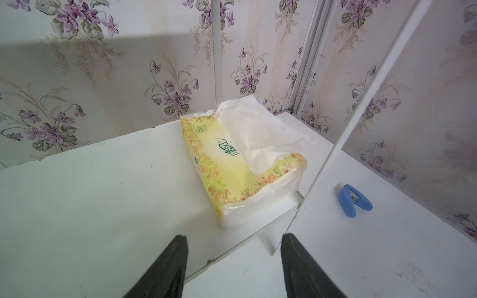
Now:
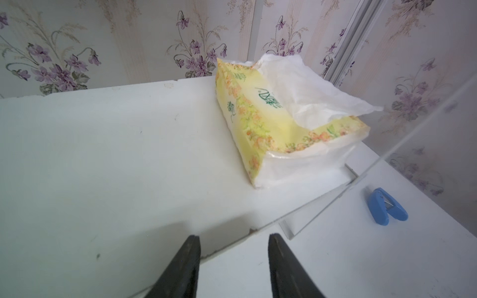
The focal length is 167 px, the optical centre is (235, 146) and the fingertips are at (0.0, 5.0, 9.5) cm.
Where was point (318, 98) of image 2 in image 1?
[266, 140]
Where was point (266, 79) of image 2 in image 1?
[224, 128]
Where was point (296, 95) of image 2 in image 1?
[249, 141]
